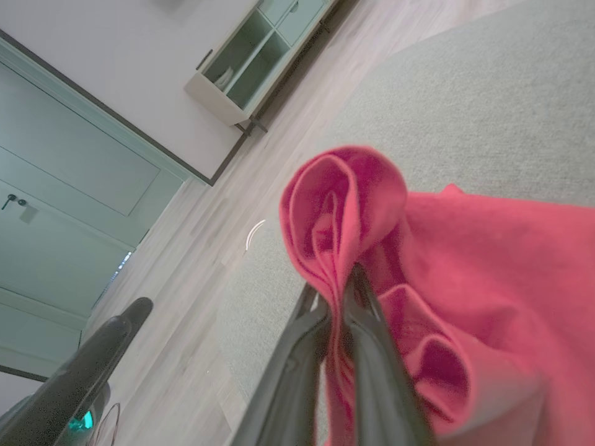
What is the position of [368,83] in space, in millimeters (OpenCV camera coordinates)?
(100, -194, 432)

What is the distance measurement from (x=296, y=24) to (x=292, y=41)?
106 mm

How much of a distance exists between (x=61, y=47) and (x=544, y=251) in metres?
2.368

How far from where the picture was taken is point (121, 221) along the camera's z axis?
2.640 metres

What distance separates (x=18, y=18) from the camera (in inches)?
66.87

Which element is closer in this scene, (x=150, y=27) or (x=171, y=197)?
(x=150, y=27)

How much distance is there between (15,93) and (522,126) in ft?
9.368

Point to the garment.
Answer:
(340,204)

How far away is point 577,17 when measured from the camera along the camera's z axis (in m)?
0.198

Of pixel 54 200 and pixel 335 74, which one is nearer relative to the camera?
pixel 335 74

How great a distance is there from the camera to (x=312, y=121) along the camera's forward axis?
5.367 feet

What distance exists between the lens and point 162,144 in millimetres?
2139

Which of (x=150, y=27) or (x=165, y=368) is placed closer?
(x=165, y=368)

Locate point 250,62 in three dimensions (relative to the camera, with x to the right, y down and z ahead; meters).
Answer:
(-0.288, -1.014, 2.051)

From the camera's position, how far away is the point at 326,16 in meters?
2.211

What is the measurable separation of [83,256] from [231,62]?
1.904 m

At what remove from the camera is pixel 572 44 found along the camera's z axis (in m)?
0.187

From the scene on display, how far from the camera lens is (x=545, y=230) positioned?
0.401 ft
